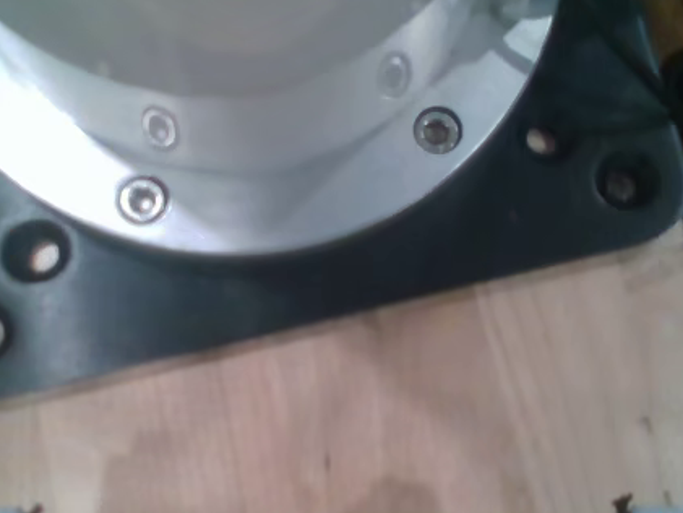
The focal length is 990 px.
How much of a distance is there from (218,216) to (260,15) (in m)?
0.058

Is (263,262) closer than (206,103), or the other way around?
(206,103)

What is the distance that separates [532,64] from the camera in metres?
0.184

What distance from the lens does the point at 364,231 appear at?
0.180 m

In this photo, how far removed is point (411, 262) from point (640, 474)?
0.192 feet

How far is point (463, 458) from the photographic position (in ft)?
0.610

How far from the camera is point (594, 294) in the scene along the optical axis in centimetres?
19.2

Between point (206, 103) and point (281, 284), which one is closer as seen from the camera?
point (206, 103)

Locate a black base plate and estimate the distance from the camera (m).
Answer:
[317, 273], 0.188 m

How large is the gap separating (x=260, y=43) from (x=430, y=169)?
0.056m

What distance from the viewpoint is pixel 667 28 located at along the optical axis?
40.56 inches

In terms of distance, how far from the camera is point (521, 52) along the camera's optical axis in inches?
7.22

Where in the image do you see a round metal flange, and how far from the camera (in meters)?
(232, 140), 0.166 meters

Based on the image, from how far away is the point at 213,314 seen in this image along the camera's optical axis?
0.611 ft

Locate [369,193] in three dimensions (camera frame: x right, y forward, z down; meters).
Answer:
(0.005, 0.179, -0.011)

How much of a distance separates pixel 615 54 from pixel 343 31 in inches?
3.10

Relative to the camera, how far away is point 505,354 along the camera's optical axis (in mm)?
190

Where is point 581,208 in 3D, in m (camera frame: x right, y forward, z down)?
(0.046, 0.190, -0.009)
